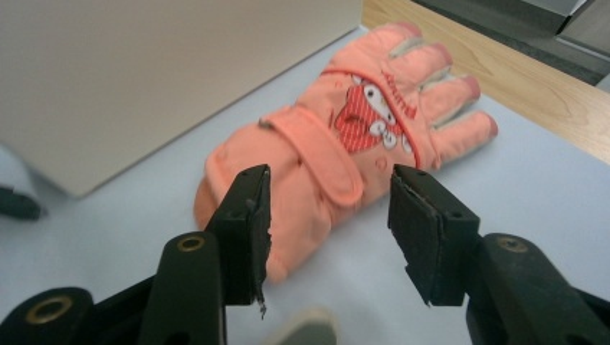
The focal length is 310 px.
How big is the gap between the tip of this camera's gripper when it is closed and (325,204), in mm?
57

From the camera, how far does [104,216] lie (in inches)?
8.06

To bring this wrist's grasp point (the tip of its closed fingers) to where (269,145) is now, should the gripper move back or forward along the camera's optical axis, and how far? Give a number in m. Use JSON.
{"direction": "forward", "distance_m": 0.063}

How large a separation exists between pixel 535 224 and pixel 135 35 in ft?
0.847

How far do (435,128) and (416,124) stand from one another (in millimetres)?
21

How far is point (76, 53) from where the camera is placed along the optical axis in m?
0.157

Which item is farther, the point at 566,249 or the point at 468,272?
the point at 566,249

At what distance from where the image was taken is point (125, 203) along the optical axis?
0.209 m

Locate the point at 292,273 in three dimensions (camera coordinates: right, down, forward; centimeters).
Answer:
(-0.7, 5.8, 17.9)

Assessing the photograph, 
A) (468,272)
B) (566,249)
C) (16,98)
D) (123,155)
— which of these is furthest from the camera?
(123,155)

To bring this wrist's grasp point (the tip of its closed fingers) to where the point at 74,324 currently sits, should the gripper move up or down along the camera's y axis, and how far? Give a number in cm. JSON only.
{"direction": "down", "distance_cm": 1.8}

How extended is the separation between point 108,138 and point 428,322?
0.217 m

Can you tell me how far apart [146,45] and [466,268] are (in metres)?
0.191

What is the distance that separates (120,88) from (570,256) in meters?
0.280

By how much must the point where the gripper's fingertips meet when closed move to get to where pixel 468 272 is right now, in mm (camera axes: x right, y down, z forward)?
(30, 17, -39)

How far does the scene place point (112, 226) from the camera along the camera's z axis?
201 mm

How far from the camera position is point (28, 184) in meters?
0.220

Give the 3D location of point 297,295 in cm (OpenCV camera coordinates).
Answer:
(-0.4, 6.8, 17.3)

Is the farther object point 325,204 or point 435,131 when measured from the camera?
point 435,131

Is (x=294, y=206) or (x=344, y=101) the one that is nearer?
(x=294, y=206)

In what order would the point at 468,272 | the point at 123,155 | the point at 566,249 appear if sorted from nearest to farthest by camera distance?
the point at 468,272, the point at 566,249, the point at 123,155

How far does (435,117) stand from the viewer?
204 mm

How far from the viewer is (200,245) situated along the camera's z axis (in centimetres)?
6.9

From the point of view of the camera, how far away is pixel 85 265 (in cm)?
18.8

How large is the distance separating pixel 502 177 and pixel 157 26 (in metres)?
0.234

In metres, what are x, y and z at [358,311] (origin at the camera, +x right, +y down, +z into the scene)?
(0.029, 0.075, 0.167)

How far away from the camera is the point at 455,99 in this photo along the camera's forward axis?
8.36 inches
